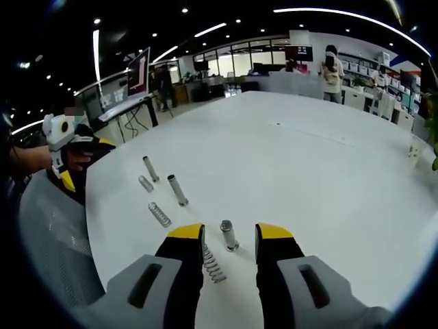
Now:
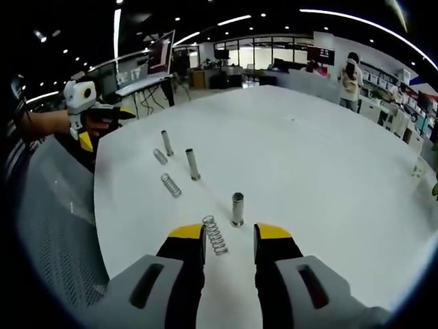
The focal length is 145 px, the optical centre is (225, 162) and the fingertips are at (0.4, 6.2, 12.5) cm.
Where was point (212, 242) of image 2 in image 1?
[208, 271]
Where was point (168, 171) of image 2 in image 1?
[154, 199]
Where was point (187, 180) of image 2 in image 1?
[175, 207]
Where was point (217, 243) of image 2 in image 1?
[214, 271]
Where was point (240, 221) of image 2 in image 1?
[235, 245]
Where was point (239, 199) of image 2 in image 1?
[227, 227]
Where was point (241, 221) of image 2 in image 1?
[236, 245]
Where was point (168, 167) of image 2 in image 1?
[154, 194]
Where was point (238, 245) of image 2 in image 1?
[236, 270]
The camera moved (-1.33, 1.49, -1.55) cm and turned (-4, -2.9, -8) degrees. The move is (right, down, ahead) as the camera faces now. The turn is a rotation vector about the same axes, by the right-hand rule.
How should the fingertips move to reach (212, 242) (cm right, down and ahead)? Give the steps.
In image 1: (208, 271)
Lens distortion: too large to triangulate
Depth by eye ≈ 15.6 cm
Right of the camera ≈ -1.5 cm
Down from the camera ≈ 9.7 cm
From the fingertips = (right, down, depth) − fingertips = (-1.5, 9.7, 15.6) − (0.4, 6.2, 12.5) = (-1.9, 3.5, 3.1) cm
Between the fingers? no
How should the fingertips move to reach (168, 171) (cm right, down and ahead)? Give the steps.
In image 1: (154, 199)
Lens distortion: too large to triangulate
Depth by eye ≈ 26.4 cm
Right of the camera ≈ -11.0 cm
Down from the camera ≈ 1.7 cm
From the fingertips = (right, down, depth) − fingertips = (-11.0, 1.7, 26.4) − (0.4, 6.2, 12.5) = (-11.4, -4.5, 13.9) cm
Between the fingers? no
